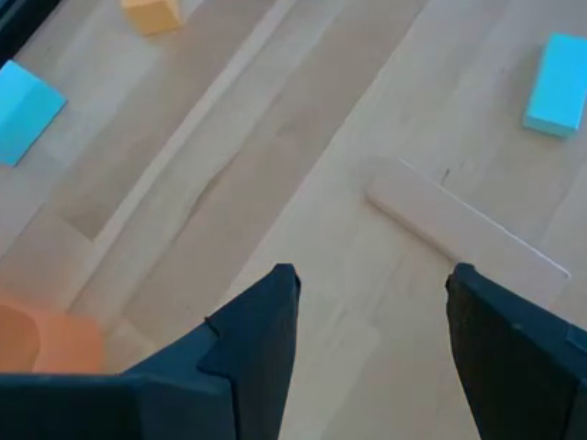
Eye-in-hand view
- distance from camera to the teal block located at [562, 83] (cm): 26.6
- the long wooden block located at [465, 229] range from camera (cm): 26.7
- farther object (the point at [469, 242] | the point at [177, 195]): point at [177, 195]
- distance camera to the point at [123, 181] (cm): 31.7
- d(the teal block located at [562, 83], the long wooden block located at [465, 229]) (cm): 10.8
